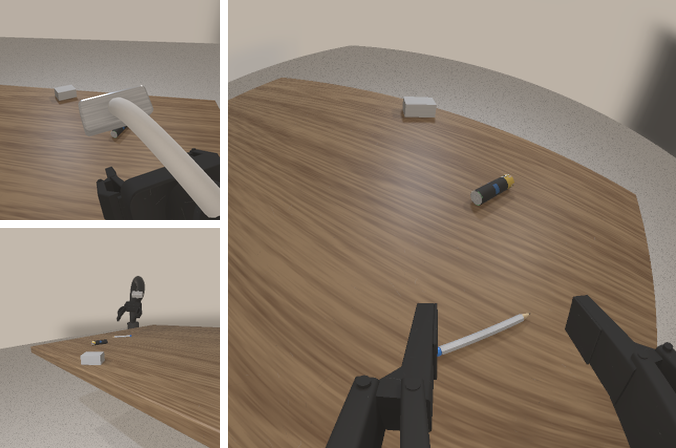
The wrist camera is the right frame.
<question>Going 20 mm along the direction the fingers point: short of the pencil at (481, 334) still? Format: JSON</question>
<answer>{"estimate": true}</answer>
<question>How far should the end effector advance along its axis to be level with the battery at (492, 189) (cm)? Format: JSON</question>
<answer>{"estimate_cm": 19.0}</answer>
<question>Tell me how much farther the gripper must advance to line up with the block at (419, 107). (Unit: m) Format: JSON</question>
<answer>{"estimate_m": 0.367}</answer>
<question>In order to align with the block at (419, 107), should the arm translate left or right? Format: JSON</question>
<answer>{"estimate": "left"}</answer>
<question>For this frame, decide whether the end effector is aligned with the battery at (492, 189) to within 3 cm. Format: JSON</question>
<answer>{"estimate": false}</answer>
